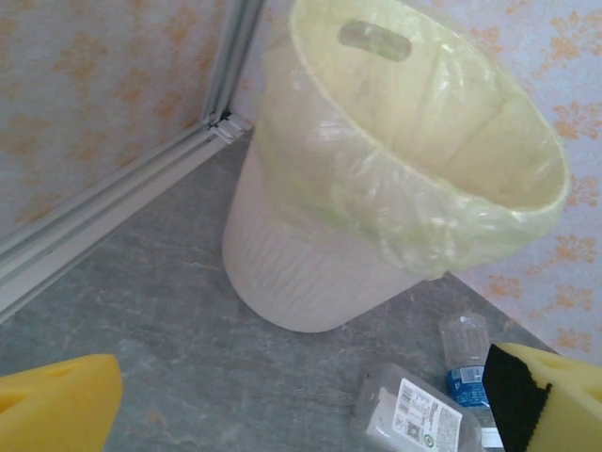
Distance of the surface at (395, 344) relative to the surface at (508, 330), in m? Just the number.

0.238

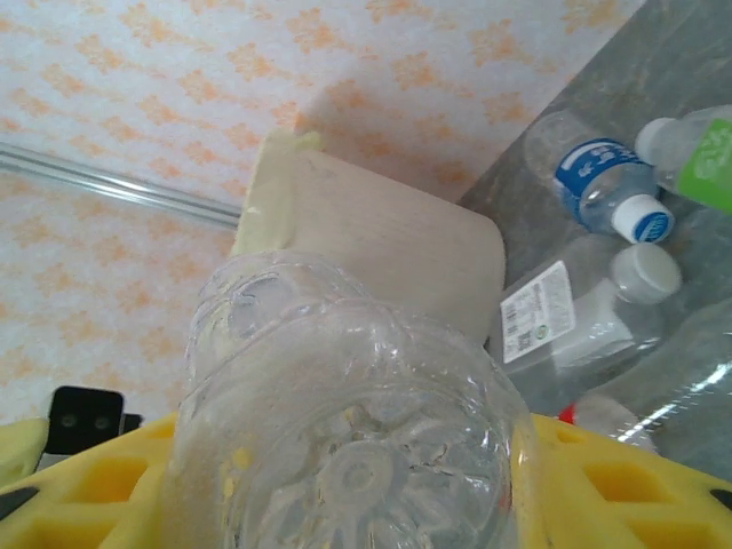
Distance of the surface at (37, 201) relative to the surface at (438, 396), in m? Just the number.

0.914

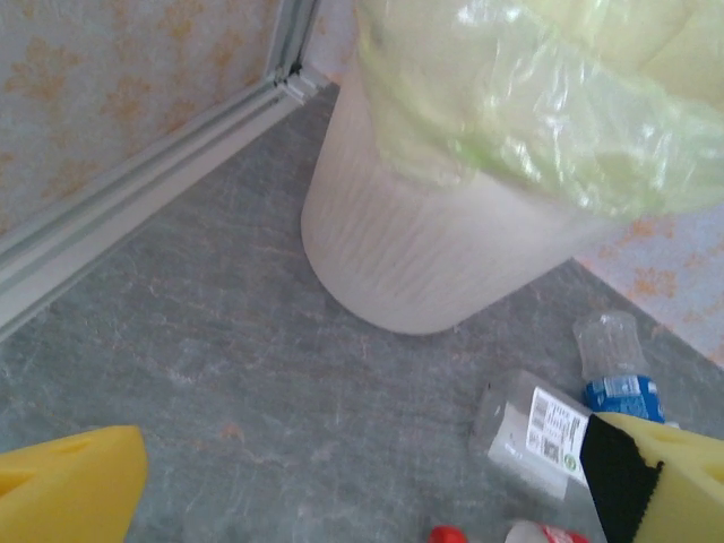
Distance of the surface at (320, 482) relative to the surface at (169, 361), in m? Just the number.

0.154

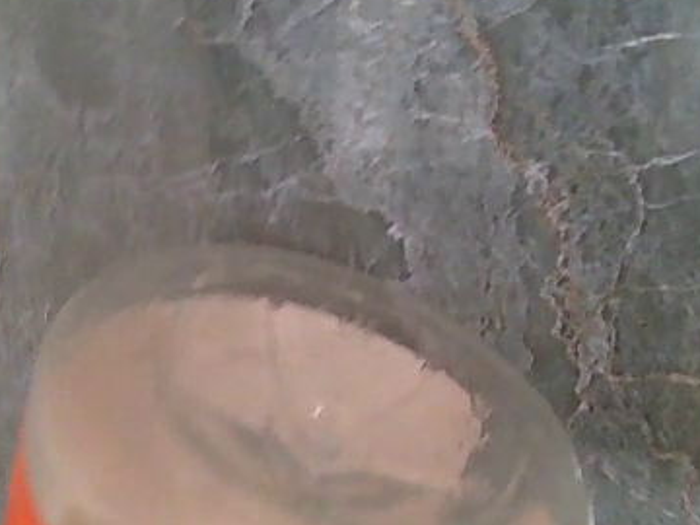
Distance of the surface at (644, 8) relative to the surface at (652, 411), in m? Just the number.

0.053

